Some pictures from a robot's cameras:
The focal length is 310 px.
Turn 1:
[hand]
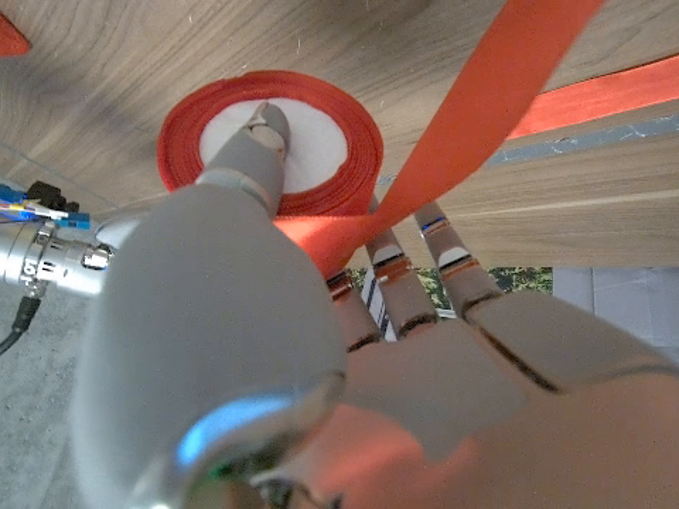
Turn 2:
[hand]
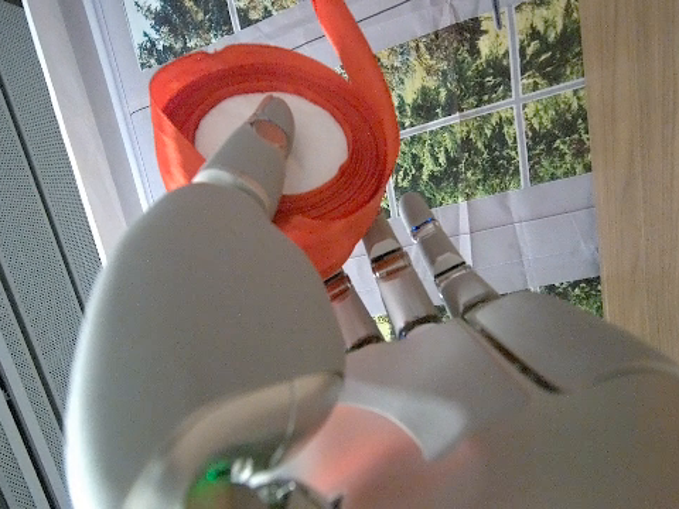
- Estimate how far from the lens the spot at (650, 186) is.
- approx. 36.7 centimeters
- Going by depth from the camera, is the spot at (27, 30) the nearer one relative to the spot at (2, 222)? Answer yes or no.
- no
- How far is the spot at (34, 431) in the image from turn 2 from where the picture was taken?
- approx. 97.0 centimeters
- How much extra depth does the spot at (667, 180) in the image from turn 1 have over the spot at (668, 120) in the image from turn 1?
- approx. 5.2 centimeters
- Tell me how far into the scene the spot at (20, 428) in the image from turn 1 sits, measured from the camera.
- approx. 72.6 centimeters
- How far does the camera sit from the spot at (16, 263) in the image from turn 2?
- approx. 101.0 centimeters
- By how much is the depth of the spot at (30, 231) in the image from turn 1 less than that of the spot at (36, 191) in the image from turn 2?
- 82.2 centimeters
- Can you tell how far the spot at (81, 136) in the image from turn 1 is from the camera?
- approx. 47.9 centimeters
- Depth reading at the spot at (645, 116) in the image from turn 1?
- approx. 26.2 centimeters
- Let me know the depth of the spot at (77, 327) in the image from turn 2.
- approx. 114.4 centimeters
